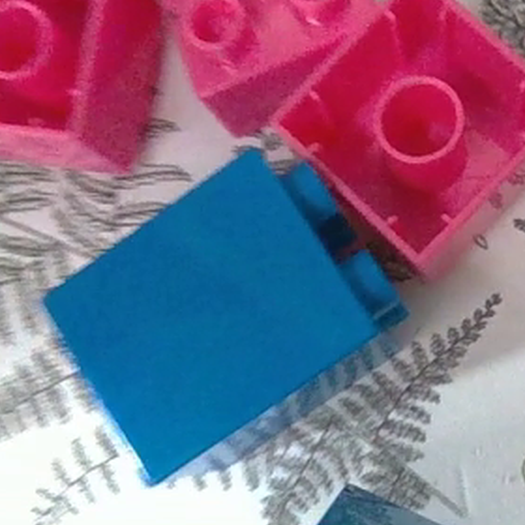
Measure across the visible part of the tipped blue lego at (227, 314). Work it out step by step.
Actual size ≈ 4.2 cm
Opposite edges: (99, 402), (349, 233)
Size in pixels = sqrt((349 - 99)^2 + (402 - 233)^2) = 302 px
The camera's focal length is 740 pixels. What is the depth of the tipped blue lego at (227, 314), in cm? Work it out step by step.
Distance from the camera = focal length * actual size / size in pixels = 740 * 4.2 / 302 = 10.3 cm
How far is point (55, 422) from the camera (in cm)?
13.6
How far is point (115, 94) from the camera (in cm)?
12.1
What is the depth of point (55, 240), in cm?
13.7
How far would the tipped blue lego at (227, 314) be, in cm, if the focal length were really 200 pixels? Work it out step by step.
Distance from the camera = focal length * actual size / size in pixels = 200 * 4.2 / 302 = 2.8 cm
